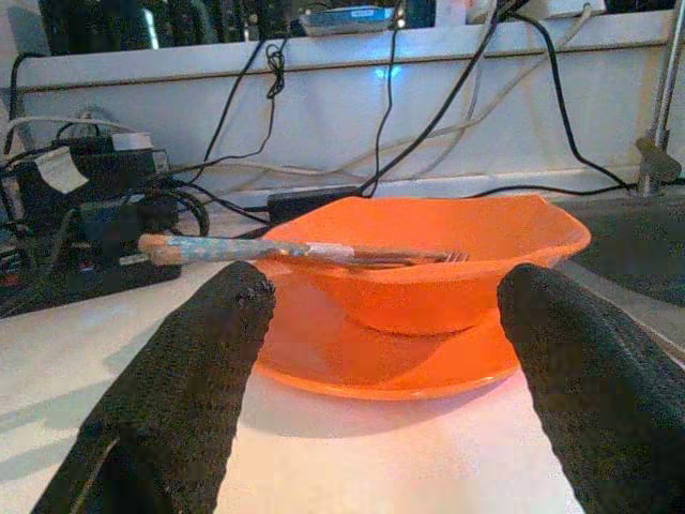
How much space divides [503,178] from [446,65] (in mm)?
176

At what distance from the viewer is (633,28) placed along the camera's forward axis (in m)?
0.558

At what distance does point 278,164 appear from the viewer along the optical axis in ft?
2.051

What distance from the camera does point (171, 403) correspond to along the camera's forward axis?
6.0 cm

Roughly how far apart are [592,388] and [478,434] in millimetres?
127

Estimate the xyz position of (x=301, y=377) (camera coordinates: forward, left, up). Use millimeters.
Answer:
(197, 21, -55)

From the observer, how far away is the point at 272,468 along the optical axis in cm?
17.3

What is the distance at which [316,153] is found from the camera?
24.39 inches

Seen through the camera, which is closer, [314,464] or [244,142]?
[314,464]

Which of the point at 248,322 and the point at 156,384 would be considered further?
the point at 248,322

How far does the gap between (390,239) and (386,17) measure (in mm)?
332

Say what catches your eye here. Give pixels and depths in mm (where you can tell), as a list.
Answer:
- bowl (428,258)
- orange plate (375,367): 225 mm

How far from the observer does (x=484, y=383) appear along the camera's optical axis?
0.618 ft

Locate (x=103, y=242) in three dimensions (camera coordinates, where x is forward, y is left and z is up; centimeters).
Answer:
(36.0, 20.3, 1.1)

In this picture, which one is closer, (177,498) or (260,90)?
(177,498)

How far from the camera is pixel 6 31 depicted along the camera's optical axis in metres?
0.600

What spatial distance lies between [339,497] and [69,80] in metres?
0.662

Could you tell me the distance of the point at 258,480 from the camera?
0.553 feet
